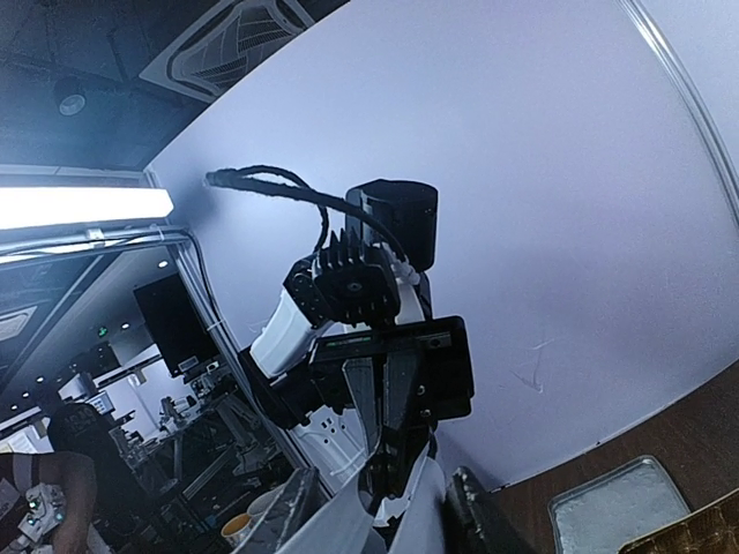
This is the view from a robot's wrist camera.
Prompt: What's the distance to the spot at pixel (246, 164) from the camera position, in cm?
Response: roughly 73.1 cm

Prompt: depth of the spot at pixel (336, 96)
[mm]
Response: roughly 667 mm

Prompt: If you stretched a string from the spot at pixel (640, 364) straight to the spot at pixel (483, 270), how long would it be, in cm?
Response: roughly 35.3 cm

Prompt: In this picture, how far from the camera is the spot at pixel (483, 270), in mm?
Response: roughly 647 mm

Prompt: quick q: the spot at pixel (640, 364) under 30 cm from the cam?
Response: no

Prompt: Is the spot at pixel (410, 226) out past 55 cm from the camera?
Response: no

